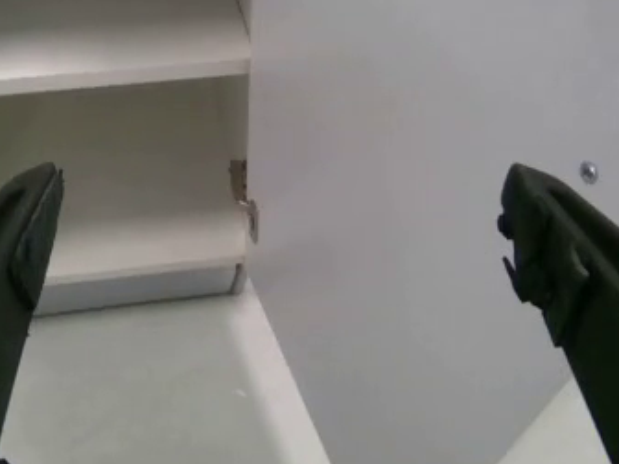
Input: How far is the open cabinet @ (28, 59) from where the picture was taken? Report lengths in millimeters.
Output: About 519mm.
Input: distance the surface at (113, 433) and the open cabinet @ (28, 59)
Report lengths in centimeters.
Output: About 44.9cm.
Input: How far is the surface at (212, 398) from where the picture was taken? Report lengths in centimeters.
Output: About 75.3cm.
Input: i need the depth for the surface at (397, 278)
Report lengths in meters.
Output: About 0.382m.
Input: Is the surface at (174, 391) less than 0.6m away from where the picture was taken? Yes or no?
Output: No.
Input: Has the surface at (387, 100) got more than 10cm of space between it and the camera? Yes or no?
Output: Yes.
